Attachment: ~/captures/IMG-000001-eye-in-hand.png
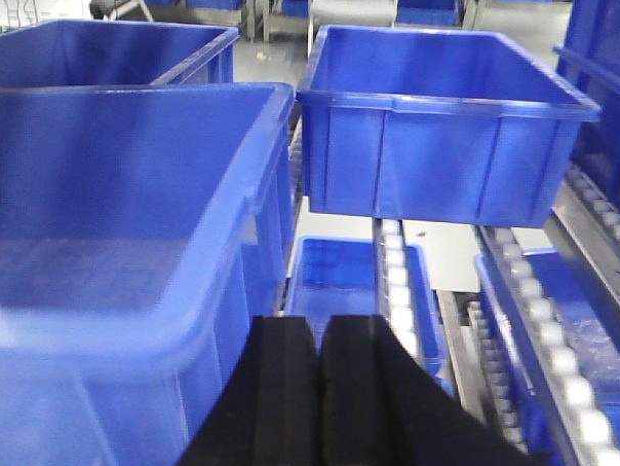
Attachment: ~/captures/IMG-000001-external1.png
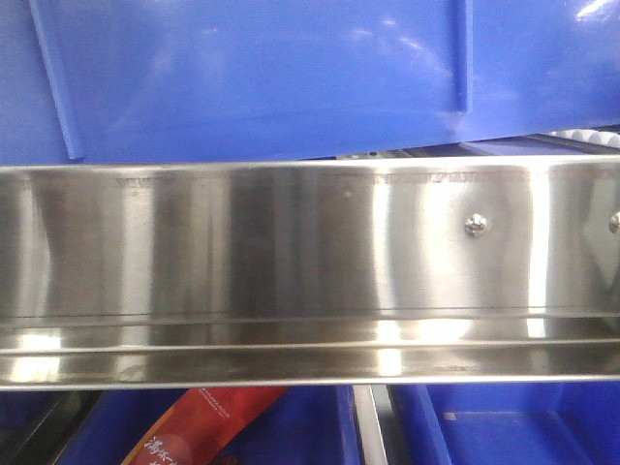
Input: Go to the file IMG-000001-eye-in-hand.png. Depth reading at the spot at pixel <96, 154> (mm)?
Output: 515 millimeters
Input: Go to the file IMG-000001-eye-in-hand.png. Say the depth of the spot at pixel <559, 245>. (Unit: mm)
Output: 671 millimeters
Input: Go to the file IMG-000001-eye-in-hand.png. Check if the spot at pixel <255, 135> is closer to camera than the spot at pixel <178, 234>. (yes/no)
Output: Yes
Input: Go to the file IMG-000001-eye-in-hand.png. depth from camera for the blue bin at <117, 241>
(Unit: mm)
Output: 557 millimeters
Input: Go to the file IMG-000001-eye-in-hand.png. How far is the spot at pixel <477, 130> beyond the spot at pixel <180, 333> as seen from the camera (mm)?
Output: 394 millimeters
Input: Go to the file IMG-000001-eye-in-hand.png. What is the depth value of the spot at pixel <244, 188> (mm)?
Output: 281 millimeters
